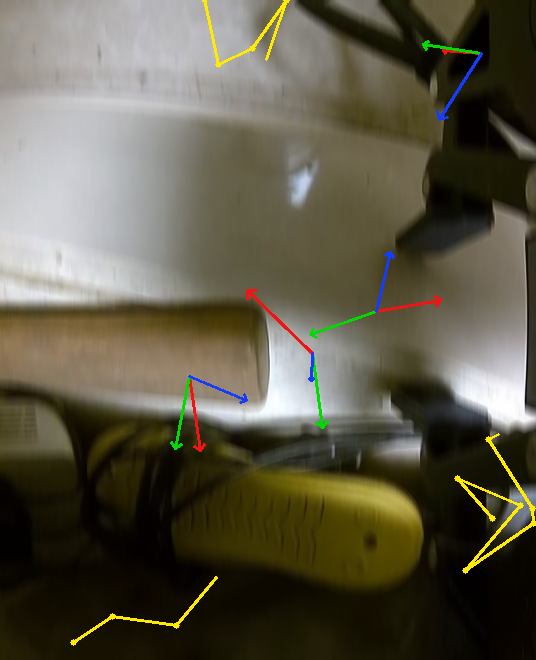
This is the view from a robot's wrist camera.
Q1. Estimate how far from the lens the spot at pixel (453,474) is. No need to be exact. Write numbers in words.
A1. eight centimetres

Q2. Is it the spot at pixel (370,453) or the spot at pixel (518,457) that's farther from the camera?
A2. the spot at pixel (370,453)

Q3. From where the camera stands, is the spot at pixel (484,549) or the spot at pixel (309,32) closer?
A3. the spot at pixel (484,549)

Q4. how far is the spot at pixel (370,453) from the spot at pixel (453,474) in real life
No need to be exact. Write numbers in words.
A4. thirteen centimetres

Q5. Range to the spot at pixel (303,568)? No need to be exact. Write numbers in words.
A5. eighteen centimetres

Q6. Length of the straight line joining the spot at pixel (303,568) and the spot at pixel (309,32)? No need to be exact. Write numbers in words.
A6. twenty-three centimetres

